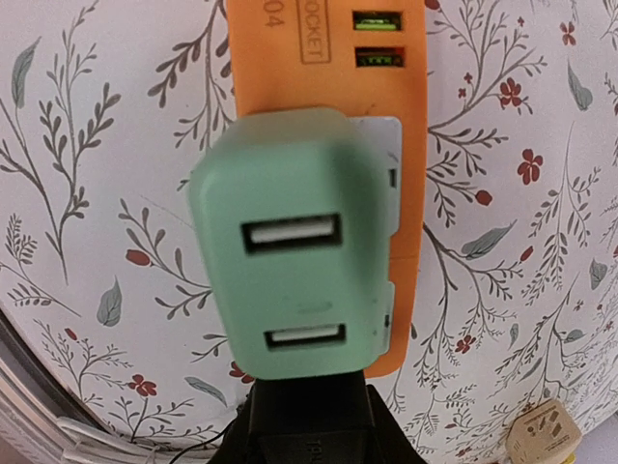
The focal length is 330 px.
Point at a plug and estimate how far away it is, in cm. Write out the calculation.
Location: (290, 242)
Endpoints: (200, 251), (389, 236)
Span in pixels = sqrt((389 - 200)^2 + (251 - 236)^2) = 190 px
Physical span: about 2.5 cm
Distance = focal length * physical span / span in pixels = 330 * 2.5 / 190 = 4.3 cm
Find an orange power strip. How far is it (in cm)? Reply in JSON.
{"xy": [386, 87], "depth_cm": 7.5}
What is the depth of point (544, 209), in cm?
13.6
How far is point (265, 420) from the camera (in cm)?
6.1
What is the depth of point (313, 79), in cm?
7.3
